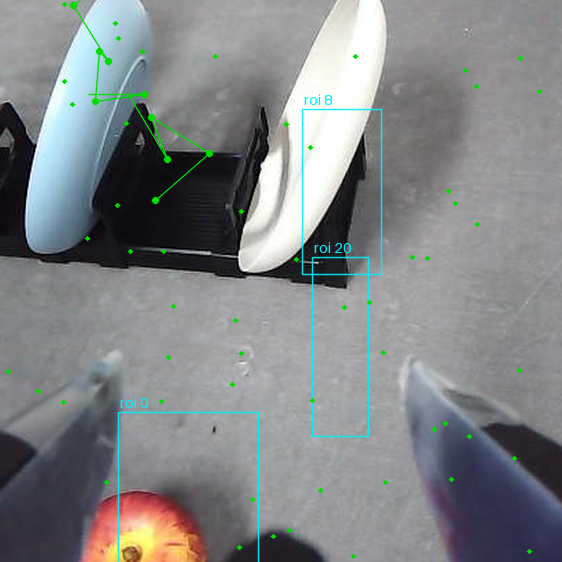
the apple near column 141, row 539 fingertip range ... 8.8 inches
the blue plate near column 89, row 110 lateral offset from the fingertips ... left 4.1 inches
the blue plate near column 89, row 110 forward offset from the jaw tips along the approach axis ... 10.1 inches
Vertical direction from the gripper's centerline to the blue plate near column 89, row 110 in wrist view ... up
